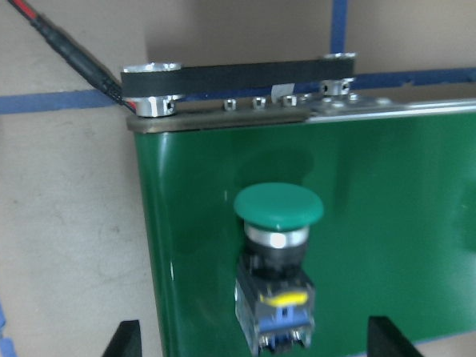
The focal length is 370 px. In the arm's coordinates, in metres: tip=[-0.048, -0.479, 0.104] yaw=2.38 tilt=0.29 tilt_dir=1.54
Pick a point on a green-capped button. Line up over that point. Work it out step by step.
Green-capped button: pixel (281, 207)
Where the gripper would land: (236, 292)
Error right in the image ≈ 0.019 m
Error up in the image ≈ 0.045 m
Image right, in the arm's axes = (cos(yaw), sin(yaw)) = (cos(2.38), sin(2.38)) = (-0.724, 0.690)
Image up, in the arm's axes = (-sin(yaw), cos(yaw)) = (-0.690, -0.724)
Move = error right · image right + error up · image up = 0.019 · (-0.724, 0.690) + 0.045 · (-0.690, -0.724) = (-0.045, -0.019) m
New position = tip + move = (-0.048, -0.479) + (-0.045, -0.019) = (-0.093, -0.498) m
Length of the move = √((-0.045)² + (-0.019)²) = 0.049 m
Lined up before the move (within 0.02 m)? 0.049 ≥ 0.02, so no
